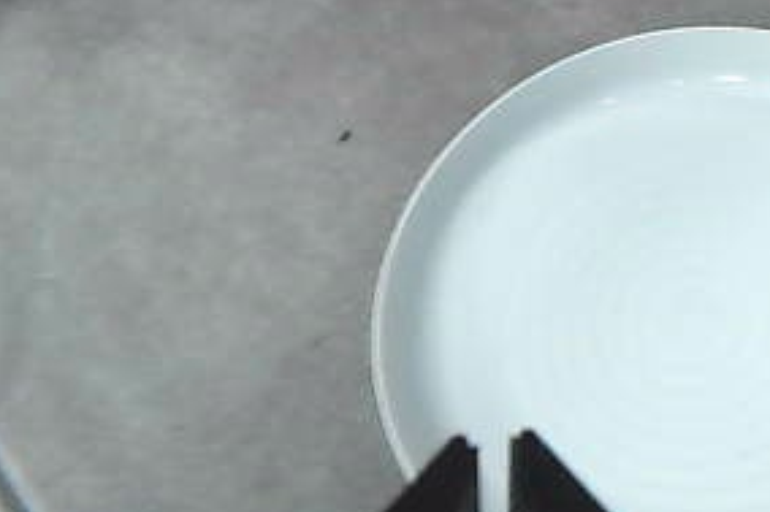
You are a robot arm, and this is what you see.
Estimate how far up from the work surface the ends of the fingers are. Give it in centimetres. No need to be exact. 22
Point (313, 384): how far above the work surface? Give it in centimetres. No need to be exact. 0
